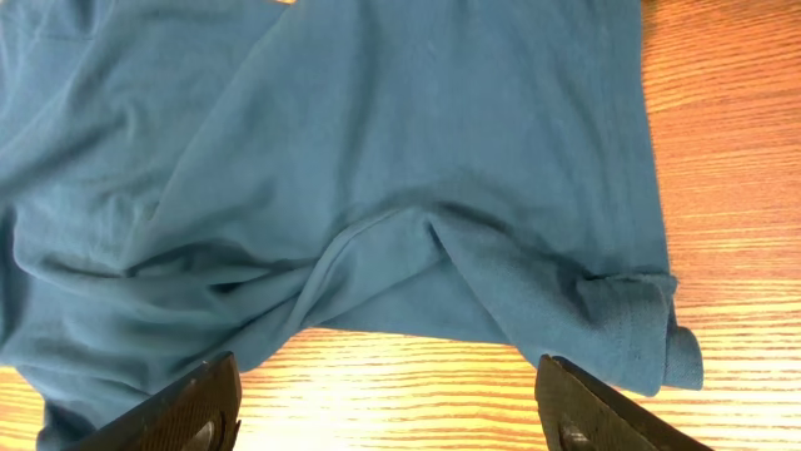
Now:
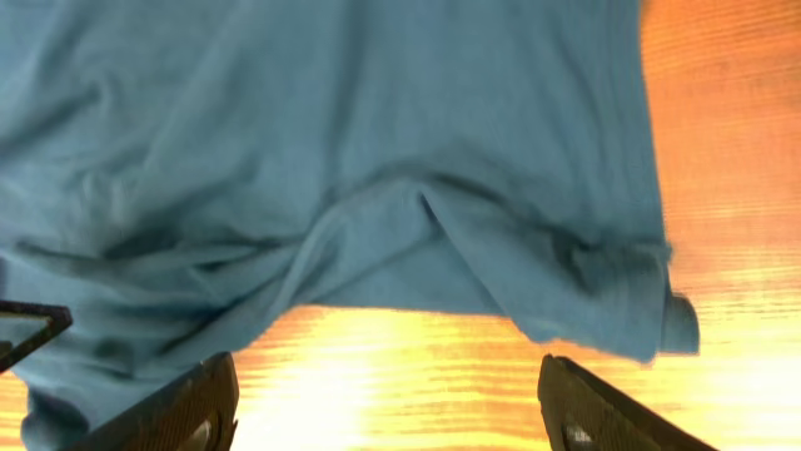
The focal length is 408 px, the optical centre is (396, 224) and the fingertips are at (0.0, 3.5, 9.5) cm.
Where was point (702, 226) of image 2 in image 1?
[707, 258]
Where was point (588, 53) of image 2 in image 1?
[592, 90]
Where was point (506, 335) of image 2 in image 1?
[512, 363]
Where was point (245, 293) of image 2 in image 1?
[258, 314]
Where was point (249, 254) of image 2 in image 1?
[263, 277]
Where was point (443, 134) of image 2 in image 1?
[450, 166]
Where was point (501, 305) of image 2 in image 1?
[506, 333]
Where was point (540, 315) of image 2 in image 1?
[543, 344]
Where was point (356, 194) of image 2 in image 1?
[365, 221]
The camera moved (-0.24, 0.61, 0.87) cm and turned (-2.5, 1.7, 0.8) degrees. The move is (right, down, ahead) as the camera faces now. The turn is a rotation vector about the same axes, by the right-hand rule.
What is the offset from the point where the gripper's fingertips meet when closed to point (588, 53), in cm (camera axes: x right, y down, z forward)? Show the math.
In image 1: (592, 90)
Lens distortion: small
Without the rotation = (592, 90) rotated by (2.5, -1.7, -0.8) degrees = (578, 69)
Shift in y = 69 - 53 = 16 px
Pixels from centre = 69 - 224 = -155 px
Depth = (focal length * move down - pixels from centre * move ahead) / shift = (408 * 0.61 - (-155) * 0.87) / 16 = (248.88 - (-134.85)) / 16 = 383.73 / 16 = 24.0 cm
Right of the camera ~ 11.4 cm
Down from the camera ~ -10.2 cm
From the fingertips = (right, down, depth) - fingertips = (11.4, -10.2, 24.0) - (0.0, 3.5, 9.5) = (11.4, -13.7, 14.5) cm
Would closing now pinch that exact spot? no
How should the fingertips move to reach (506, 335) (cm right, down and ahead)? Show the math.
In image 1: (512, 363)
Lens distortion: small
Without the rotation = (512, 363) rotated by (2.5, -1.7, -0.8) degrees = (499, 341)
Shift in x = 499 - 506 = -7 px, too small to triangulate
Depth ~ 27.7 cm
Right of the camera = (x - centre x) * depth / focal length = (506 - 396) * 27.7 / 408 = 7.5 cm
Down from the camera = (y - centre y) * depth / focal length = (335 - 224) * 27.7 / 408 = 7.5 cm
From the fingertips = (right, down, depth) - fingertips = (7.5, 7.5, 27.7) - (0.0, 3.5, 9.5) = (7.5, 4.0, 18.2) cm
Would closing now pinch that exact spot? no
